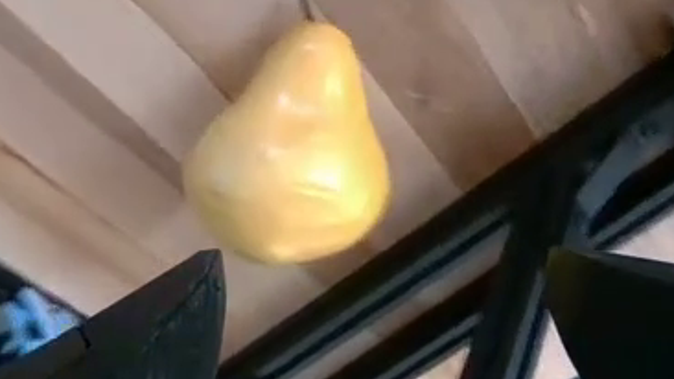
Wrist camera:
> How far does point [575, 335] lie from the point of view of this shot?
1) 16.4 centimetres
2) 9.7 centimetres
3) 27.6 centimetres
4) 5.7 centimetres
2) 9.7 centimetres
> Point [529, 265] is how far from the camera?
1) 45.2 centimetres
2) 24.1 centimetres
2) 24.1 centimetres
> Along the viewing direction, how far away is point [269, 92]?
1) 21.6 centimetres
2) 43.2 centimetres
1) 21.6 centimetres
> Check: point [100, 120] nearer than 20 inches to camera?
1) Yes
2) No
1) Yes
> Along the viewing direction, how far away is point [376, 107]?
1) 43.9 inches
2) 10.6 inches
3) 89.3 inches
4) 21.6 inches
2) 10.6 inches
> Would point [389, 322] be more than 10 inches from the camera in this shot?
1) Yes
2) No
1) Yes
